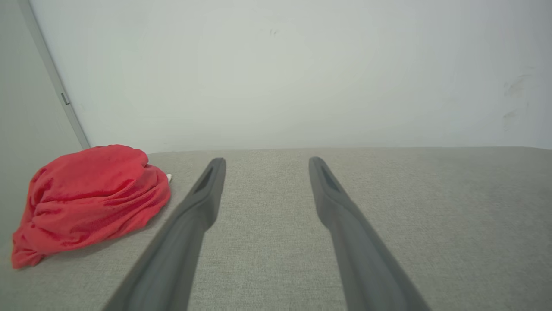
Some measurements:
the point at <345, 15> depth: 53.7 centimetres
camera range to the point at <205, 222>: 8.0 centimetres
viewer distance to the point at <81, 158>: 27.8 centimetres
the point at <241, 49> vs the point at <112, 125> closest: the point at <241, 49>
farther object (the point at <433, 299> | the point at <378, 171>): the point at <378, 171>
